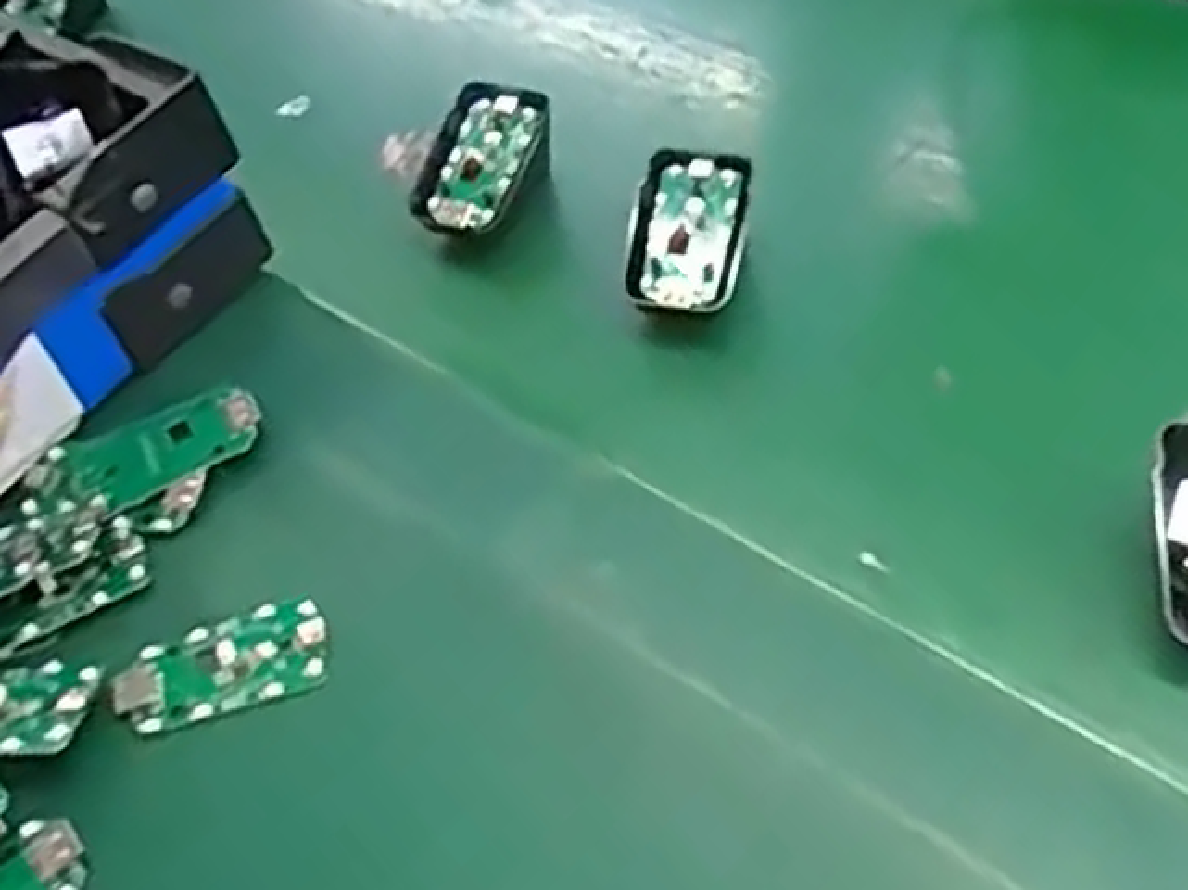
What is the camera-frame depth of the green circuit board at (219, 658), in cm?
39.5
